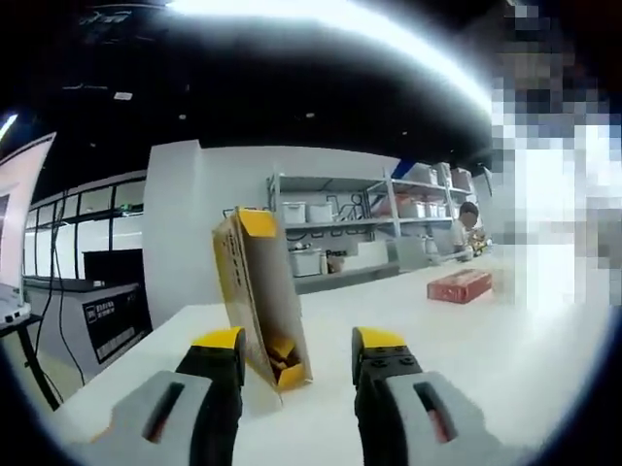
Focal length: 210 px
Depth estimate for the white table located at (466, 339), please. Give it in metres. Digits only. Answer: 0.245
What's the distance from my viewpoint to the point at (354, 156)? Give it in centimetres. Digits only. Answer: 299.0
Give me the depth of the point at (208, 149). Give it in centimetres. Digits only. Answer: 237.8
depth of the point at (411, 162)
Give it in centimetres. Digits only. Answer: 330.2
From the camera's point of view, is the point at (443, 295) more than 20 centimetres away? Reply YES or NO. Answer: YES
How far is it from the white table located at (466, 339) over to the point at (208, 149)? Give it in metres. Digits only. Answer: 2.978
